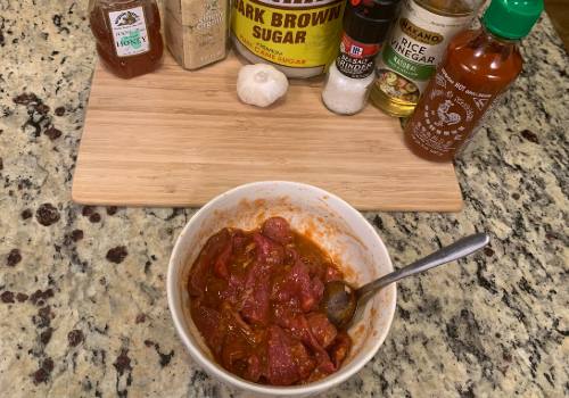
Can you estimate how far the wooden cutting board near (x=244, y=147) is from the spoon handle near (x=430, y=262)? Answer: approx 26.4 cm
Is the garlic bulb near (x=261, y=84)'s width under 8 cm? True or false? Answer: true
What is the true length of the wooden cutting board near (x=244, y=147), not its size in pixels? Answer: It measures roughly 36.5 cm.
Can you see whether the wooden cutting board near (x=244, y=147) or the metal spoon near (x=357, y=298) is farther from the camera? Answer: the wooden cutting board
